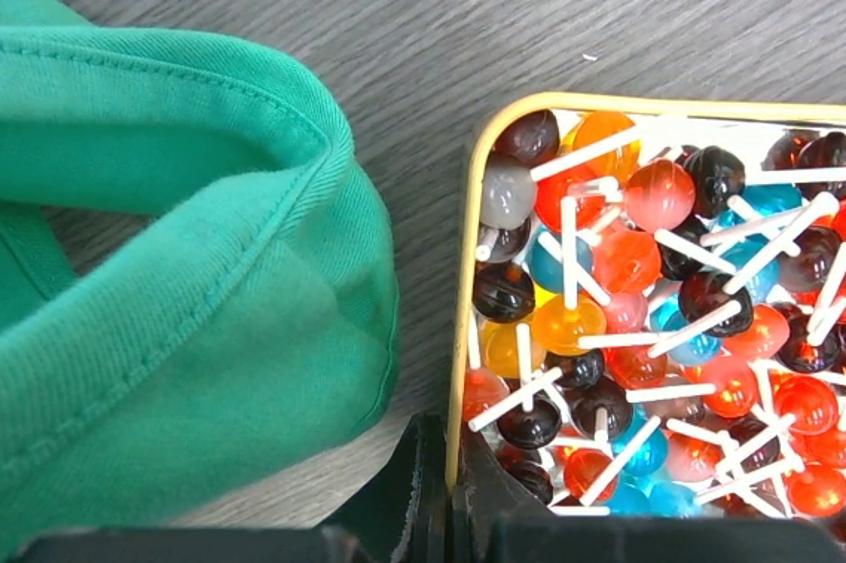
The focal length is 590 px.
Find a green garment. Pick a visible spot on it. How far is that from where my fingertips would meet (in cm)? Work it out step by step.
Where the fingertips would meet: at (446, 429), depth: about 14.9 cm
Green garment: at (225, 351), depth: about 8.8 cm
Ahead = object depth - fingertip depth = 8.8 - 14.9 = -6.1 cm
Right of the fingertips: about -3.2 cm
Down from the fingertips: about -1.9 cm
Distance = sqrt(ahead^2 + right^2 + down^2) = sqrt((-6.1)^2 + (-3.2)^2 + (-1.9)^2) = 7.1 cm
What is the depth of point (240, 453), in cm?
9.6
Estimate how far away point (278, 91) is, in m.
0.100
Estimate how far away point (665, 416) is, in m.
0.143
